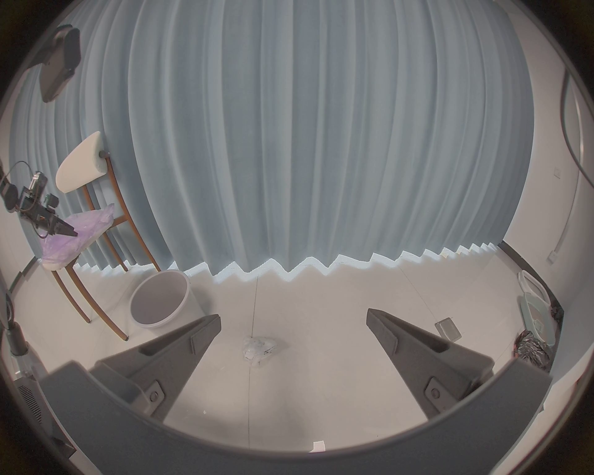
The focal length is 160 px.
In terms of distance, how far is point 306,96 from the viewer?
1.334 ft

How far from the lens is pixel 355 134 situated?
0.481 metres

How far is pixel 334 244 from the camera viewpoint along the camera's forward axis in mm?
721

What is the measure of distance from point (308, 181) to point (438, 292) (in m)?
0.841

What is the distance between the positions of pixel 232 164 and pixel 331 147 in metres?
0.347

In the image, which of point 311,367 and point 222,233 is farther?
point 222,233

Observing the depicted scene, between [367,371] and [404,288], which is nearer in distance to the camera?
[367,371]

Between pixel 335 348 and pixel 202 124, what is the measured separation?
3.043 ft

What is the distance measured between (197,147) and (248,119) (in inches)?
8.47

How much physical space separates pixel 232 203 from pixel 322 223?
0.376m

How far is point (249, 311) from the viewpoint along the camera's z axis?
61.2cm

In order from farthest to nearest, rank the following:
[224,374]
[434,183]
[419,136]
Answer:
[434,183], [419,136], [224,374]

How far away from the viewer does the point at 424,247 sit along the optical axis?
783mm

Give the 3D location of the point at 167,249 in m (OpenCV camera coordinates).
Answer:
(-0.728, 0.062, 0.752)

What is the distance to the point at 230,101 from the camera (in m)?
0.378

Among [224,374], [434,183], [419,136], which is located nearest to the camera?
[224,374]

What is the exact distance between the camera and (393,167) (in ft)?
1.746

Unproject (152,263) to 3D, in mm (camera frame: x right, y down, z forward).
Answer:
(-882, 150, 765)

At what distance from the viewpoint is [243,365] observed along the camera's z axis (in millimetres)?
429

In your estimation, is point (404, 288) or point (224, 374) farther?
point (404, 288)

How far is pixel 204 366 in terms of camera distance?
406mm

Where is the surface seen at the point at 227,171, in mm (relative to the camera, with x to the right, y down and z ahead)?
(-233, -224, 488)

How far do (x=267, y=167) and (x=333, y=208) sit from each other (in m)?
0.298
